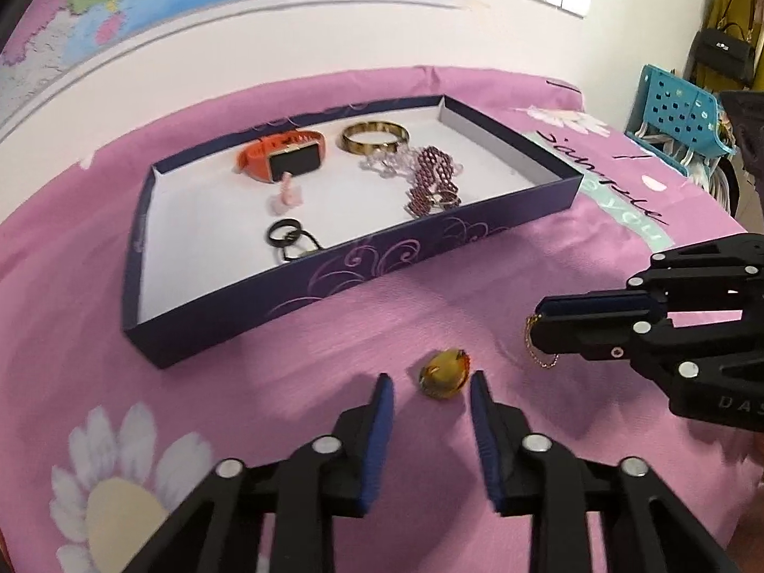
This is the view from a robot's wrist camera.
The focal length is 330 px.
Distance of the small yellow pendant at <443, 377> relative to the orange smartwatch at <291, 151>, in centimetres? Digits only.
19.1
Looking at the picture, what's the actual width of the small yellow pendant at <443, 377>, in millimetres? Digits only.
24
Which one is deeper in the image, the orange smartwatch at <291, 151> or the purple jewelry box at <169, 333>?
orange smartwatch
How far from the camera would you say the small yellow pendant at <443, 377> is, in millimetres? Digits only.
128
